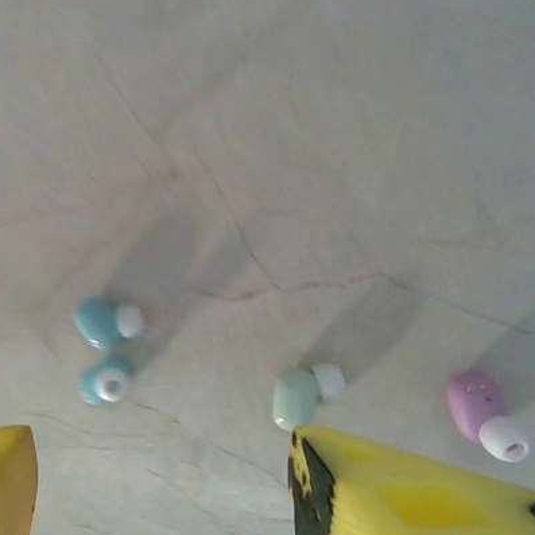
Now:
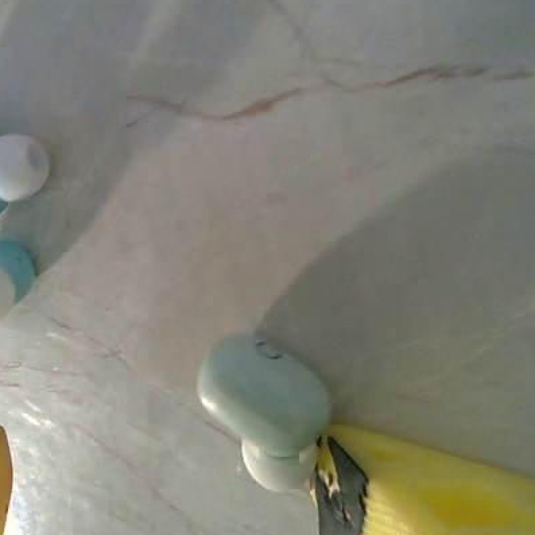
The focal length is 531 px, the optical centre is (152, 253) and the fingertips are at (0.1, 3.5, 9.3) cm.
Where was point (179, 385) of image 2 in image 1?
[211, 433]
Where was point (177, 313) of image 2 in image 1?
[210, 393]
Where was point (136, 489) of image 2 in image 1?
[182, 504]
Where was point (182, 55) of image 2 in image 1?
[213, 273]
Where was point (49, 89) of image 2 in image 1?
[146, 284]
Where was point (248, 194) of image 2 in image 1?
[244, 333]
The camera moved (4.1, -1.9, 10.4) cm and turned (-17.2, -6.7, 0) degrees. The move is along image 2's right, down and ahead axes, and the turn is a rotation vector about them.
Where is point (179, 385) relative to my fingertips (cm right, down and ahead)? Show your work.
In image 1: (211, 433)
Lens distortion: small
With the camera's turn undone = (211, 433) rotated by (17.2, 6.7, 0) degrees = (271, 269)
Disparity in y = 269 − 385 = -116 px
Pixels from centre = 269 − 253 = 16 px
Depth = (focal length × move down − pixels from centre × move ahead) / disparity = (531 × (-1.9) − 16 × 10.4) / (-116) = (-1008.9 − 166.4) / (-116) = -1175.3 / (-116) = 10.1 cm
Right of the camera = (x − centre x) × depth / focal length = (179 − 152) × 10.1 / 531 = 0.5 cm
Down from the camera = (y − centre y) × depth / focal length = (385 − 253) × 10.1 / 531 = 2.5 cm
Offset = (right, down, depth) − fingertips = (0.5, 2.5, 10.1) − (0.1, 3.5, 9.3) = (0.4, -1.0, 0.8) cm
Between the fingers? maybe
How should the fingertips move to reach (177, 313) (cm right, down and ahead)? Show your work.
In image 1: (210, 393)
Lens distortion: small
With the camera's turn undone = (210, 393) rotated by (17.2, 6.7, 0) degrees = (271, 231)
Disparity in x = 271 − 177 = 94 px
Pixels from centre = 271 − 152 = 119 px
Depth = (focal length × move right − pixels from centre × move ahead) / disparity = (531 × 4.1 − 119 × 10.4) / 94 = (2177.1 − 1237.6) / 94 = 939.5 / 94 = 10.0 cm
Right of the camera = (x − centre x) × depth / focal length = (177 − 152) × 10.0 / 531 = 0.5 cm
Down from the camera = (y − centre y) × depth / focal length = (313 − 253) × 10.0 / 531 = 1.1 cm
Offset = (right, down, depth) − fingertips = (0.5, 1.1, 10.0) − (0.1, 3.5, 9.3) = (0.4, -2.4, 0.7) cm
Between the fingers? no
